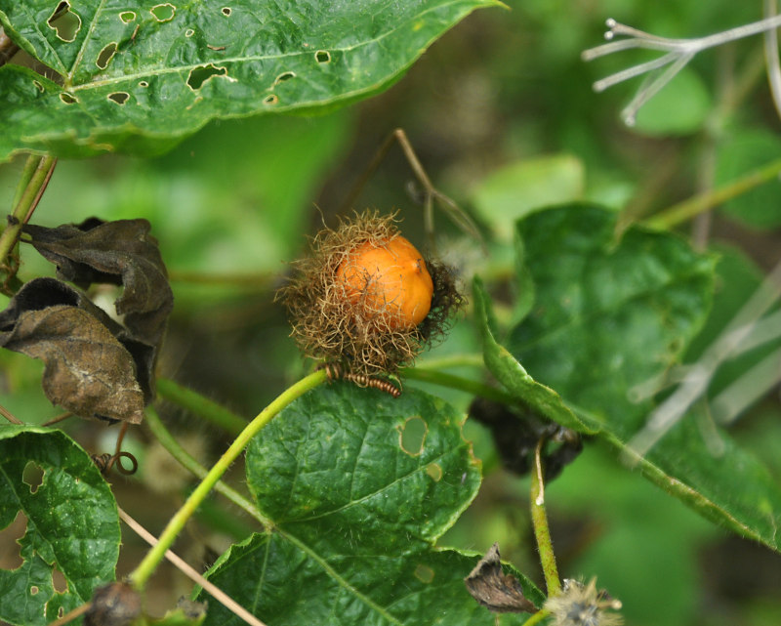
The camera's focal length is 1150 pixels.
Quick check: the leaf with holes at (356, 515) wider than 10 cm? No
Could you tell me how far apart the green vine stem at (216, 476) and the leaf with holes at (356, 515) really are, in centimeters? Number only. 3.2
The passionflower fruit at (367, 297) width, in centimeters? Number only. 3.8
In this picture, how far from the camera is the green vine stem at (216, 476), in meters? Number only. 0.217
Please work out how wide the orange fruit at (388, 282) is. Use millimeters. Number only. 20
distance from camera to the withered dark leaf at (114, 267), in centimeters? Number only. 22.9
